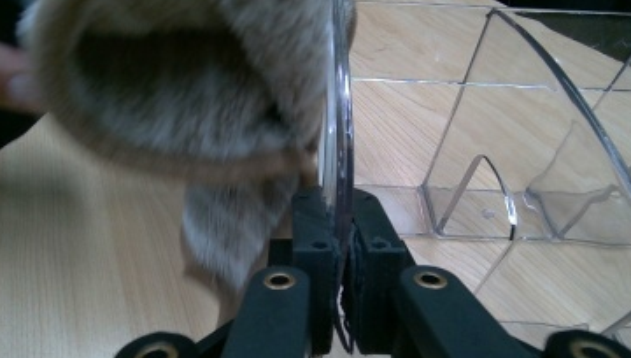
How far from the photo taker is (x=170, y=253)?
22.3 cm

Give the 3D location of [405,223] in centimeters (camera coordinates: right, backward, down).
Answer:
(5.8, -24.9, 2.9)

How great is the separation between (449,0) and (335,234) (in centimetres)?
53.3

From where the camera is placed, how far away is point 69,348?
18.1cm

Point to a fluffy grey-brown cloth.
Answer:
(191, 78)

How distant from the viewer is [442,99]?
0.356 meters

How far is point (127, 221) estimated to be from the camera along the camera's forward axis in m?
0.236

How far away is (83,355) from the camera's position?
7.03 inches

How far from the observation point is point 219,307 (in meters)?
0.183

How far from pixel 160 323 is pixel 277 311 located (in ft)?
0.528

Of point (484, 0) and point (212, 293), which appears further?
point (484, 0)

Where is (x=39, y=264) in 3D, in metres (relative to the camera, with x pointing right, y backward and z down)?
(-0.160, -0.211, 0.049)

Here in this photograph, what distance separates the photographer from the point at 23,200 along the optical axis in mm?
242

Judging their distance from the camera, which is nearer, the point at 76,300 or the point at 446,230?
the point at 76,300

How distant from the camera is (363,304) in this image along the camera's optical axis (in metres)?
0.078

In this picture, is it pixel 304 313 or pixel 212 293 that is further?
pixel 212 293

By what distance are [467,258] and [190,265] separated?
0.167 m

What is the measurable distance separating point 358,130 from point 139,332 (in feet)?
0.703
